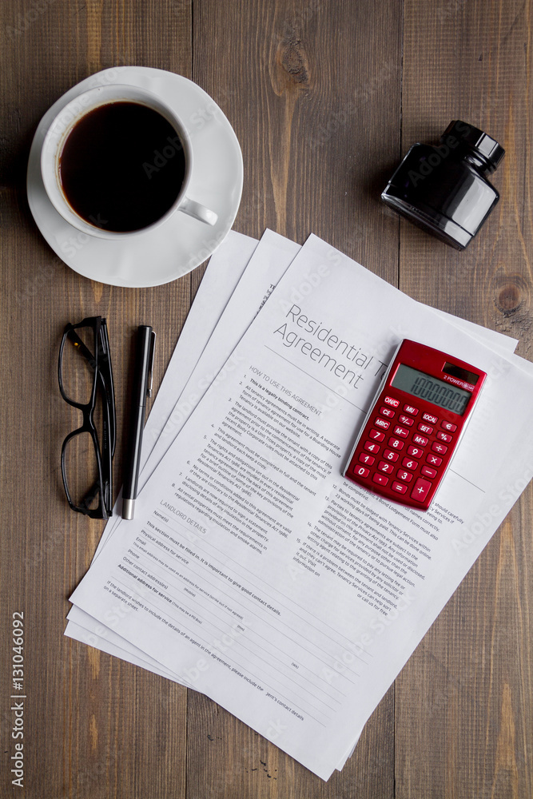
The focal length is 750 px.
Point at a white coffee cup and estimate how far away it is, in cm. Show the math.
Position in the image: (68, 125)
Endpoints: (50, 125), (216, 215)
Apparent size = sqrt((216 - 50)^2 + (215 - 125)^2) = 189 px
Real size ≈ 11.2 cm
Depth = focal length * real size / apparent size = 750 * 11.2 / 189 = 44.4 cm
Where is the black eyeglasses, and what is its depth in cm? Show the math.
Position in the image: (97, 417)
Endpoints: (87, 318), (92, 518)
Apparent size = sqrt((92 - 87)^2 + (518 - 318)^2) = 200 px
Real size ≈ 13.6 cm
Depth = focal length * real size / apparent size = 750 * 13.6 / 200 = 51.0 cm
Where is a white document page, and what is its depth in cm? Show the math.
Position in the image: (209, 367)
Endpoints: (72, 635), (292, 242)
Apparent size = sqrt((292 - 72)^2 + (635 - 242)^2) = 450 px
Real size ≈ 30.8 cm
Depth = focal length * real size / apparent size = 750 * 30.8 / 450 = 51.3 cm
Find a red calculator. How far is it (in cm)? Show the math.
Position in the image: (414, 425)
Endpoints: (382, 495), (446, 355)
Apparent size = sqrt((446 - 382)^2 + (495 - 355)^2) = 154 px
Real size ≈ 10.3 cm
Depth = focal length * real size / apparent size = 750 * 10.3 / 154 = 50.2 cm
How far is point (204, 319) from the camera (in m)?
0.517
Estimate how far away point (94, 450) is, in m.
0.518
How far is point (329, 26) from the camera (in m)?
0.508
